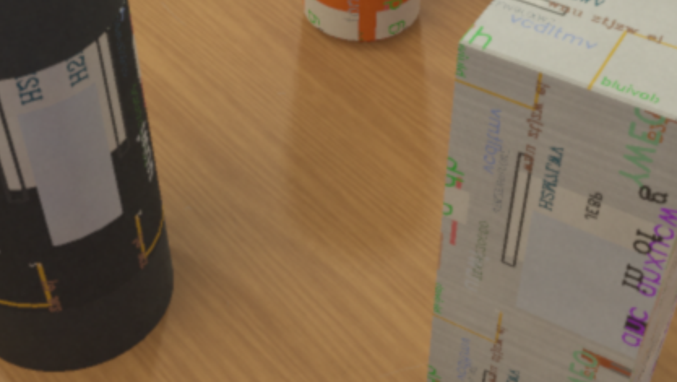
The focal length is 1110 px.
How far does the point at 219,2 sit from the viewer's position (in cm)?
63.5

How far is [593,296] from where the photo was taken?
0.309 m

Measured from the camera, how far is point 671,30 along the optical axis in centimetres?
27.8

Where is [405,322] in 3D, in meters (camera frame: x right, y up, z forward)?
(0.029, -0.056, 0.477)

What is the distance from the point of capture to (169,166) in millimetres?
543

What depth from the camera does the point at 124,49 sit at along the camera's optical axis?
1.257ft

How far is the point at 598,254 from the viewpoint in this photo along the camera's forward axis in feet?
0.975

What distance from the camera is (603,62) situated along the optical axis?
26.9cm

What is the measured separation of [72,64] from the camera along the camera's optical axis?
35.9cm

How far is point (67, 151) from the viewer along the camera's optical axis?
380mm
